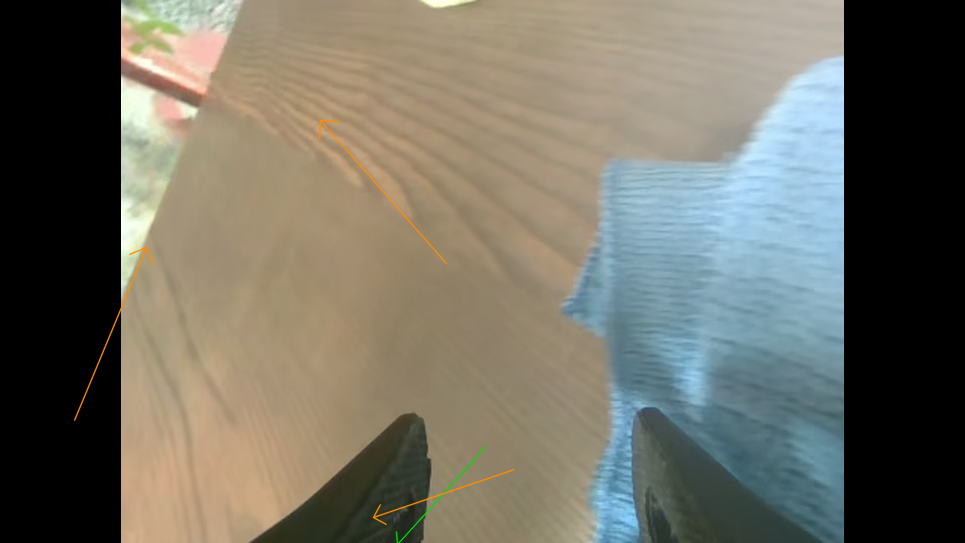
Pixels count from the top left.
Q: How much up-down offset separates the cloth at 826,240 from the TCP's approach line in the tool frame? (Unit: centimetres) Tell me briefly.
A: It's 3.7 cm up.
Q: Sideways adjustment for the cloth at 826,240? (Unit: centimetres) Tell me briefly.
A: 6.0 cm to the right, roughly.
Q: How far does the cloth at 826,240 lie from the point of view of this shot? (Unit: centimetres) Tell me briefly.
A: 9.5 cm or so.
